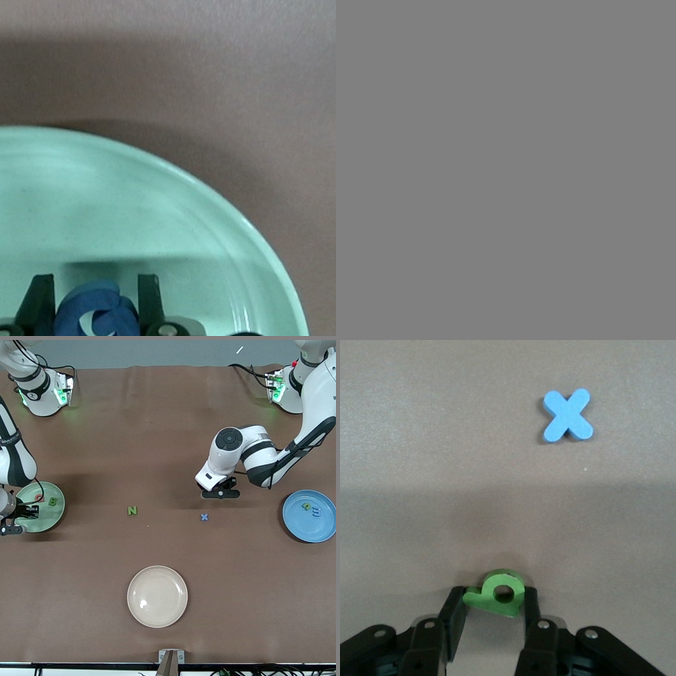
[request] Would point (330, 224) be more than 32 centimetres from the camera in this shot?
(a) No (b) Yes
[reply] a
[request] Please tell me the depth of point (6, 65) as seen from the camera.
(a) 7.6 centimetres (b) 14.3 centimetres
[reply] b
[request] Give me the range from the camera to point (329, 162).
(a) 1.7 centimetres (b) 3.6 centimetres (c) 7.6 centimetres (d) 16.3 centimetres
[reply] d
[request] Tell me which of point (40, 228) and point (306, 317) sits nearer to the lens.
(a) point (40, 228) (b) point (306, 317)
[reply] a
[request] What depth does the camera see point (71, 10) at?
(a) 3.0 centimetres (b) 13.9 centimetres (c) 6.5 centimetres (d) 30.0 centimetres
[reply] b
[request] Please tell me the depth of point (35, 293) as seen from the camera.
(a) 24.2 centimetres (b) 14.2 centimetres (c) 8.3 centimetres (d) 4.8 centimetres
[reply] b
